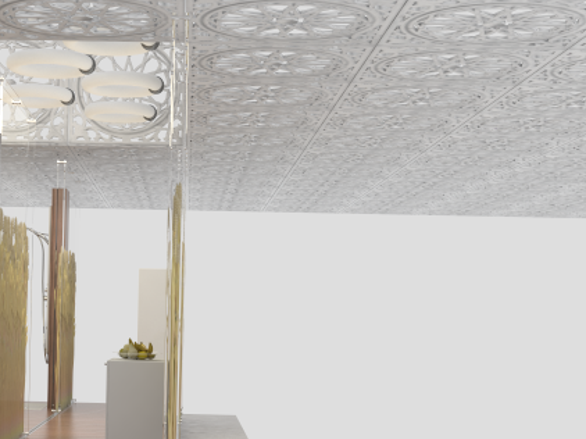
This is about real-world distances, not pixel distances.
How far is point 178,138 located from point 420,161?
2.76m

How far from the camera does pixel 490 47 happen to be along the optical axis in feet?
27.2

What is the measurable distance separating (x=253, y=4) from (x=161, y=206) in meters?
12.5

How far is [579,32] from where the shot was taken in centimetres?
788

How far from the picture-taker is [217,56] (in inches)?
338

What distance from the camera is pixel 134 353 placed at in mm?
7551

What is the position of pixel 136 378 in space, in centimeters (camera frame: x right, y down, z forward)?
(-94, 96, 738)

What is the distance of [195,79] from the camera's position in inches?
368

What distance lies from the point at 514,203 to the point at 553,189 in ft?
6.20

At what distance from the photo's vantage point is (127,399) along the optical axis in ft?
24.2

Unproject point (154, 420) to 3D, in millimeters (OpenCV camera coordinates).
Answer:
(-834, 1216, 7374)

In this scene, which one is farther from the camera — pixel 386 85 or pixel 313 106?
pixel 313 106

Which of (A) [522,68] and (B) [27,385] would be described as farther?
(B) [27,385]

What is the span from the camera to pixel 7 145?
849 centimetres

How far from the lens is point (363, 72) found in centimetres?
908

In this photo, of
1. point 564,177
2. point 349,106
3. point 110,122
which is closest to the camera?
point 349,106

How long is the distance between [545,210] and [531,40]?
38.1 ft

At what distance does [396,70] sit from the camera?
9012 mm

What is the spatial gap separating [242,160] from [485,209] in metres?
6.44

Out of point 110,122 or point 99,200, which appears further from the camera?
point 99,200

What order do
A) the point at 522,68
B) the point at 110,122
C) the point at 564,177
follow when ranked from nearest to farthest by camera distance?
the point at 522,68
the point at 110,122
the point at 564,177

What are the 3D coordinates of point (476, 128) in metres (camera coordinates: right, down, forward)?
(1.65, -0.81, 11.58)

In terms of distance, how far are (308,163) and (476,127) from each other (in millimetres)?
2995
